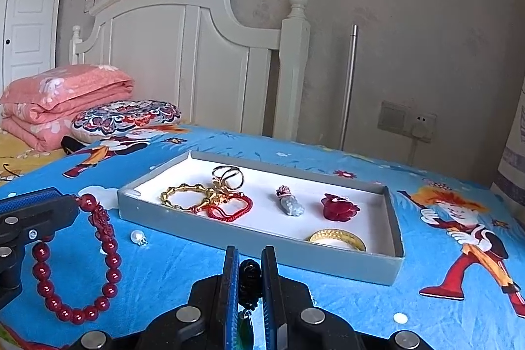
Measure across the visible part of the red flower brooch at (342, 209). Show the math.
Real size ≈ 4.1 cm
Endpoints: (322, 205), (356, 213)
Size in pixels = √((356 − 322)² + (213 − 205)²) = 35 px
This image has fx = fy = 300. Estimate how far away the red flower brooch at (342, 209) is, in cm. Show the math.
Distance from the camera = focal length × real size / size in pixels = 300 × 4.1 / 35 = 35.1 cm
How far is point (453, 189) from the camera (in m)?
0.488
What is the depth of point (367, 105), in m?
0.863
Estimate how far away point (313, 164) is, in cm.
52.8
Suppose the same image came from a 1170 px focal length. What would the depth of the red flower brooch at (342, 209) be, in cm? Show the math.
Distance from the camera = focal length × real size / size in pixels = 1170 × 4.1 / 35 = 137.1 cm
